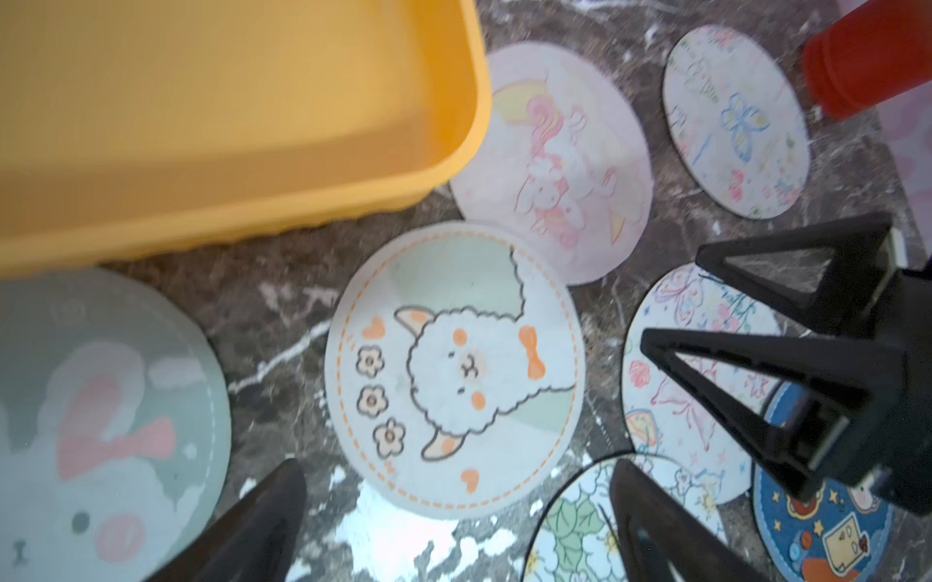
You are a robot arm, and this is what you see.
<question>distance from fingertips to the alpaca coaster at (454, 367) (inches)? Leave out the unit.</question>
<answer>4.8</answer>
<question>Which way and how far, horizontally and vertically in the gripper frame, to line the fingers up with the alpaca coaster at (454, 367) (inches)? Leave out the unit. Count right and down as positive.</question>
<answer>-0.1, 2.1</answer>
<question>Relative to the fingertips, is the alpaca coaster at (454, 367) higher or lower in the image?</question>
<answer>higher</answer>
